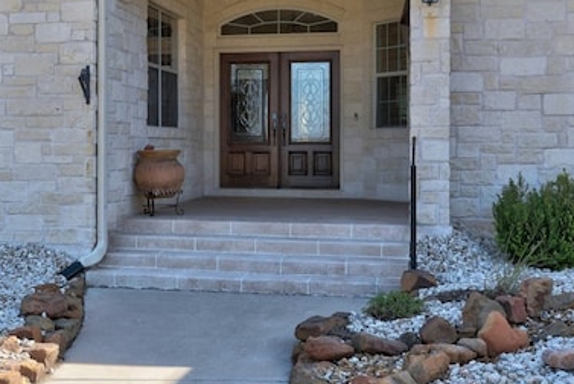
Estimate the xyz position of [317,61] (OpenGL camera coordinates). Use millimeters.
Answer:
(460, 1980, -11745)

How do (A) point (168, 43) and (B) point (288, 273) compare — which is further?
(A) point (168, 43)

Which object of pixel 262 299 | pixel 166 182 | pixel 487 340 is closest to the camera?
pixel 487 340

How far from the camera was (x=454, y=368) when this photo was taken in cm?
474

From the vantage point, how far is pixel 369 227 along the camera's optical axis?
26.1 ft

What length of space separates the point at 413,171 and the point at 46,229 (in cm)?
377

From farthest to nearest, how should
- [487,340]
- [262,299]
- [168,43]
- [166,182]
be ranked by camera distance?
[168,43] > [166,182] > [262,299] > [487,340]

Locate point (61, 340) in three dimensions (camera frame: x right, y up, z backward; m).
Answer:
(-1.67, -1.10, -5.69)

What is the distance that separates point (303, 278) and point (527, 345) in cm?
264

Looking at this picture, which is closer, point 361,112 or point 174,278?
point 174,278

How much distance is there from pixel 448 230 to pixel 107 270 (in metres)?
3.44

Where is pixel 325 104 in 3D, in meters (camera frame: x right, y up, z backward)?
(0.58, 1.34, -11.81)

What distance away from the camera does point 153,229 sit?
825 centimetres

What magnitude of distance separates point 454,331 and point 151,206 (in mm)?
4394

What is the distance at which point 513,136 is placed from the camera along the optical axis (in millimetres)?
8668

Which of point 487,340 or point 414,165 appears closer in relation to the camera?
point 487,340

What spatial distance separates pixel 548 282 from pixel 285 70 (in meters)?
6.51

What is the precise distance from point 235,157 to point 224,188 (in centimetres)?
50

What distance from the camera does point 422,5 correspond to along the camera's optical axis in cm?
780

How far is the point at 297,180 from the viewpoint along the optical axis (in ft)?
38.9

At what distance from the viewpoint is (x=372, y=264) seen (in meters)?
7.42

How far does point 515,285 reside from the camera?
6.45 metres

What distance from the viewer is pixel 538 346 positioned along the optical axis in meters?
5.06
